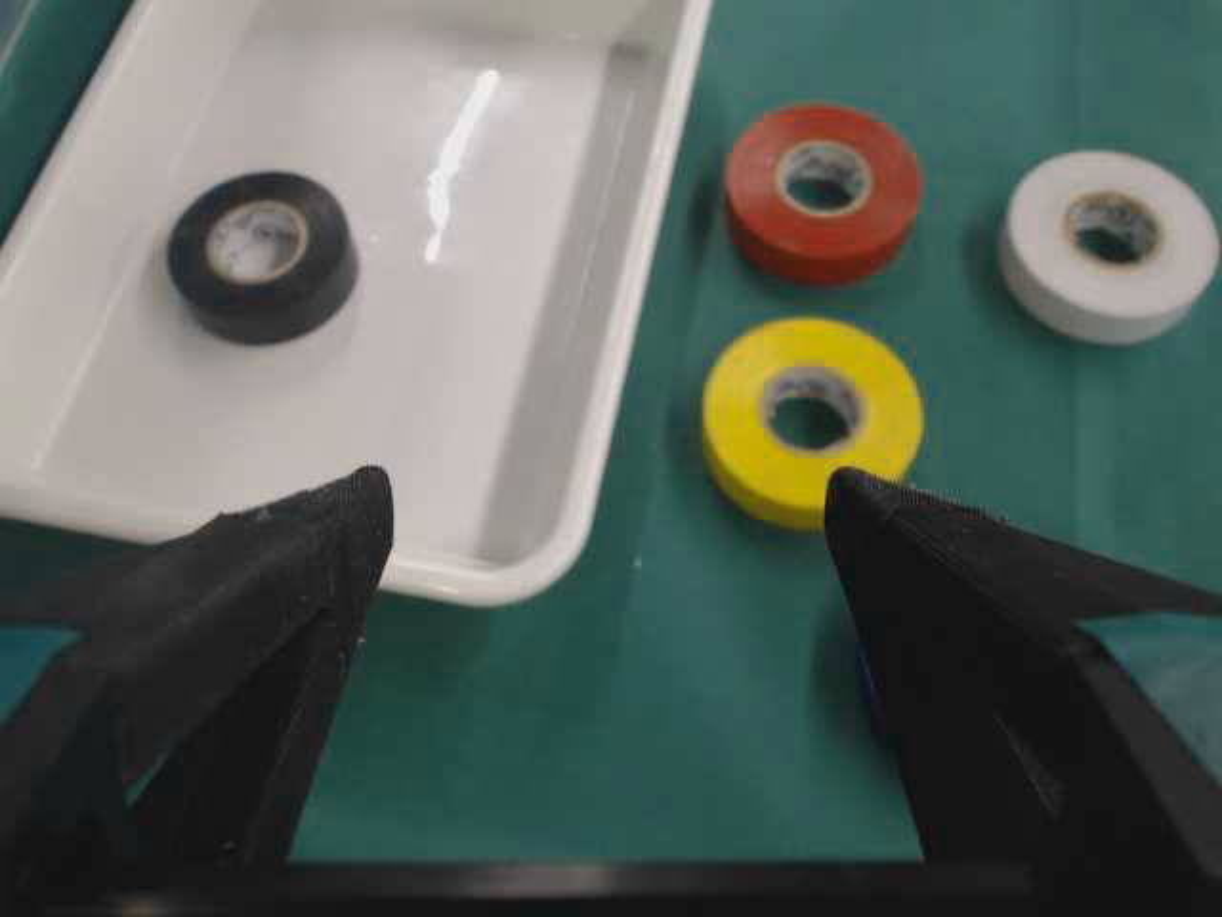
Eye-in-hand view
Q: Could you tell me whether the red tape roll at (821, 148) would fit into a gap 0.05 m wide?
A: no
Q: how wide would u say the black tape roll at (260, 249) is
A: roughly 0.063 m
